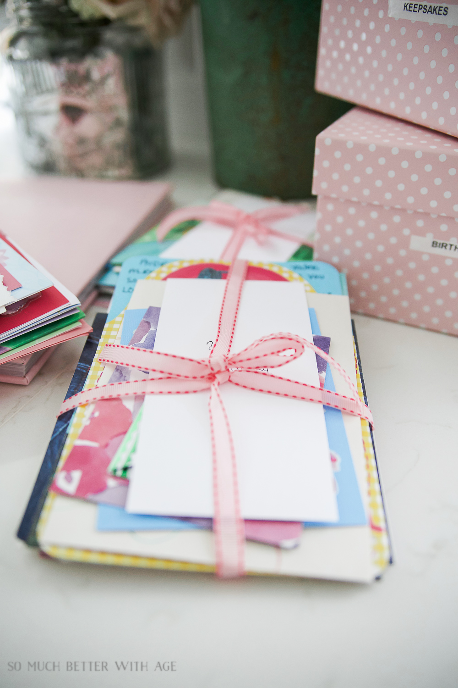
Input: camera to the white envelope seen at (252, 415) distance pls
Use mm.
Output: 304 mm.
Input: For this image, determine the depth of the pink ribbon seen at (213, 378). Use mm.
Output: 316 mm.
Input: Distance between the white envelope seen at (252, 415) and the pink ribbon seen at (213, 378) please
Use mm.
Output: 27 mm.
